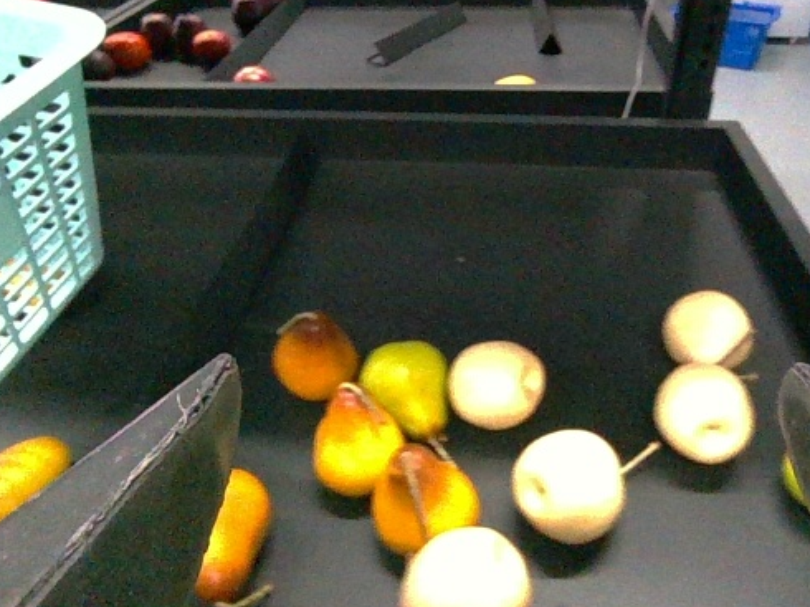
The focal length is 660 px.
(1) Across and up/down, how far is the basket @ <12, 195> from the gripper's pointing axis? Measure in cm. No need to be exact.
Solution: left 25 cm / down 9 cm
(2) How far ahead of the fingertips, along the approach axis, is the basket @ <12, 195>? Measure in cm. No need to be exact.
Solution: 24 cm
